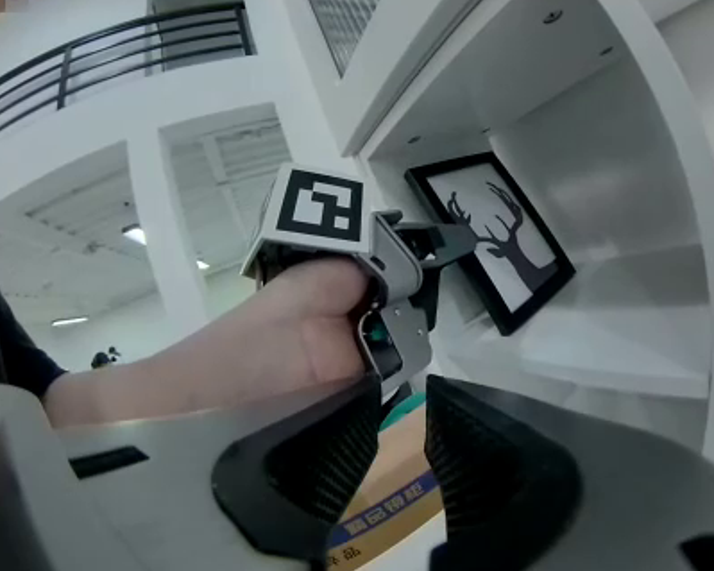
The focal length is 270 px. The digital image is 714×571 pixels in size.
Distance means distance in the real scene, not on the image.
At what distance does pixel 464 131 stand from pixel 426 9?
0.207m

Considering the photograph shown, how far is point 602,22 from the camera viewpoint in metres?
0.087

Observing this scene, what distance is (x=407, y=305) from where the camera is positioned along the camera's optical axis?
0.601 feet

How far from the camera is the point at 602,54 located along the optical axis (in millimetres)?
133

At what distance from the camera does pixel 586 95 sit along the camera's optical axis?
20.0cm

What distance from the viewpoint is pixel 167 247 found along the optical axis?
1358 millimetres

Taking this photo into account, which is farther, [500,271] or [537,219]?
[537,219]

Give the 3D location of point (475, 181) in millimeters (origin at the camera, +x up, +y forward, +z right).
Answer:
(129, 299, 147)

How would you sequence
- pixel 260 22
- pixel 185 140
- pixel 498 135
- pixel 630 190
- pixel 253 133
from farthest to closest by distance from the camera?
pixel 253 133 > pixel 185 140 > pixel 260 22 > pixel 498 135 > pixel 630 190

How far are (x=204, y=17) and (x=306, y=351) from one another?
2969 millimetres

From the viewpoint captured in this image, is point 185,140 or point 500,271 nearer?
point 500,271

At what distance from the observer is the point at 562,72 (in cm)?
16.7

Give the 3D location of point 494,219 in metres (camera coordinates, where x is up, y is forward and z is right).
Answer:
(0.076, 0.284, 0.162)

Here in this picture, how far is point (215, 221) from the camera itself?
2.893 m

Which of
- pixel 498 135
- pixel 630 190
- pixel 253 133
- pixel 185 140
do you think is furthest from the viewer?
pixel 253 133

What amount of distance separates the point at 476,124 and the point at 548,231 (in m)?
0.173

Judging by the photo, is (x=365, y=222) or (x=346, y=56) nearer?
(x=365, y=222)

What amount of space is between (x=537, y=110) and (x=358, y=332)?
14.63 inches

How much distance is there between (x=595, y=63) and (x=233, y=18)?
2794mm

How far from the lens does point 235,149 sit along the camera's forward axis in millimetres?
2077

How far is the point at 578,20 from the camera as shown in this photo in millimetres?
89

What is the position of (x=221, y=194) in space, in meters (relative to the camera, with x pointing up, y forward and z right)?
(0.886, 2.587, -1.424)

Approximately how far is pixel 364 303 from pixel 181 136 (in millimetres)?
2020
